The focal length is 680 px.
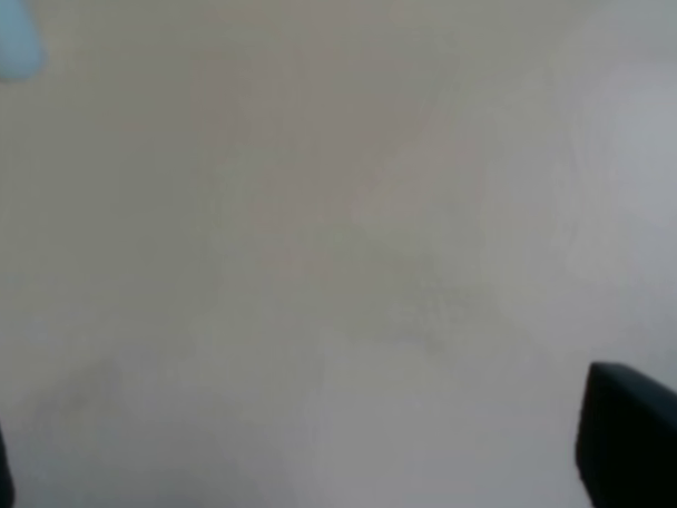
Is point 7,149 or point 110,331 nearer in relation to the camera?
point 110,331

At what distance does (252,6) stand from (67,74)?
16.9 cm

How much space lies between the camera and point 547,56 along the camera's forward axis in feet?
1.866

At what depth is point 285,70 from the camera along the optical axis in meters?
0.564

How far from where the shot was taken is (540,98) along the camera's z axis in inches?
21.27

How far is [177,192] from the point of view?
489mm

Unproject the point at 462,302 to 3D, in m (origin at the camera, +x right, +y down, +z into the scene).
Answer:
(0.079, 0.031, 0.433)

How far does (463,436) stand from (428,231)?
0.475 feet

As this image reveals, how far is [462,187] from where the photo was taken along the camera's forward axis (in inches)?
19.22

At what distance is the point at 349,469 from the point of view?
0.372m

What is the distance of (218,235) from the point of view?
466mm

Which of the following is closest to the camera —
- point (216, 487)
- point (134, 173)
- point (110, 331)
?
point (216, 487)

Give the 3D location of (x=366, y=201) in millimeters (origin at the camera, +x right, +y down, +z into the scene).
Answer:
(20, -37, 482)

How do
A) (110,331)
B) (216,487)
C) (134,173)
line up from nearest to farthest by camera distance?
(216,487) < (110,331) < (134,173)

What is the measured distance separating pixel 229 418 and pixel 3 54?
353mm

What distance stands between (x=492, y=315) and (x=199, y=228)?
204 mm

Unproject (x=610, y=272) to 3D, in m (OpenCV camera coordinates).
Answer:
(0.176, 0.012, 0.444)

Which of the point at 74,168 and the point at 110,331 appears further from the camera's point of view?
the point at 74,168

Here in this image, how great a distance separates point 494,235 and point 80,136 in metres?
0.315

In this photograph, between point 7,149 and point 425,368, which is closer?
point 425,368

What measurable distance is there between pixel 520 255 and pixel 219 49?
30.6 centimetres

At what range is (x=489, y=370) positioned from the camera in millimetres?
405

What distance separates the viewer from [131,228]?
470 mm
